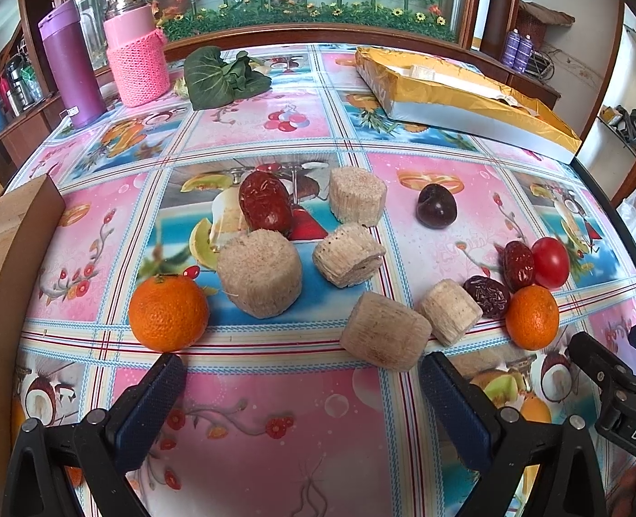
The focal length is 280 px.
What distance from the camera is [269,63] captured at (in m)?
0.35

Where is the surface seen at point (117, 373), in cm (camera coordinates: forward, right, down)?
(10.0, -9.5, 5.4)

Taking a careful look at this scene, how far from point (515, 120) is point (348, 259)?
0.27m

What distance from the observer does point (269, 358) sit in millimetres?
112

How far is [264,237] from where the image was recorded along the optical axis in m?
0.11

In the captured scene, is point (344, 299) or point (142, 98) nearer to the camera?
point (344, 299)

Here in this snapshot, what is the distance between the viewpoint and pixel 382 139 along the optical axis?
0.710 feet

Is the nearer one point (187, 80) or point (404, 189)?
point (404, 189)

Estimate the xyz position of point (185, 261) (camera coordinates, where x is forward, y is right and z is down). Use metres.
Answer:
(0.139, -0.071, 0.001)

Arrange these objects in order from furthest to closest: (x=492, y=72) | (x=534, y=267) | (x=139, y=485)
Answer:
(x=492, y=72), (x=534, y=267), (x=139, y=485)

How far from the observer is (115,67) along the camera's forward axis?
23.0 centimetres

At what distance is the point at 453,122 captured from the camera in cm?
23.4

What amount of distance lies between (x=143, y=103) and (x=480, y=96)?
408 millimetres

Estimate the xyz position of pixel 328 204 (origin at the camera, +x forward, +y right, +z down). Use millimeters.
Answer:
(166, 6, -32)

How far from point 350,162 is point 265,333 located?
13.5 centimetres

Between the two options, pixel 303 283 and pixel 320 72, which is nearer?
pixel 303 283

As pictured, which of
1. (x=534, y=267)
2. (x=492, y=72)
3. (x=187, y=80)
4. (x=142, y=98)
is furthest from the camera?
(x=492, y=72)

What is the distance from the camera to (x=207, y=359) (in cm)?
10.9

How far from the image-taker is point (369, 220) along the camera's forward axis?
0.498 ft

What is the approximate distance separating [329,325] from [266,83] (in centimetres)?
29.2

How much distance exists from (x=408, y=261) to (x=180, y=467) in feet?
0.48

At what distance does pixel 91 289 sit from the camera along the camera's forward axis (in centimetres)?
12.5

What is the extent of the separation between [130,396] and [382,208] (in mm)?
148
